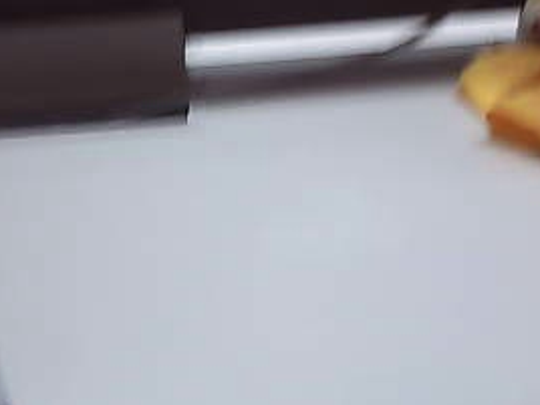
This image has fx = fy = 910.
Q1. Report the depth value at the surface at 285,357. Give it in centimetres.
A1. 43.6

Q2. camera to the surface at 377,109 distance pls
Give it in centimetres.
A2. 71.7

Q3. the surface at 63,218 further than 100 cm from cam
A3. No

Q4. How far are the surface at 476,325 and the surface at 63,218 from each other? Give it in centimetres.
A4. 27.3

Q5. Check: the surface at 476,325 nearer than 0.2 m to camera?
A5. No

